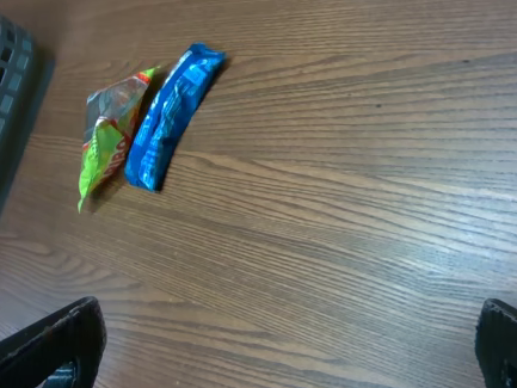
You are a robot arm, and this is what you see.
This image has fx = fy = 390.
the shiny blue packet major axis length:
7 inches.
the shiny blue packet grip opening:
2 inches.
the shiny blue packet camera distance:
18 inches.
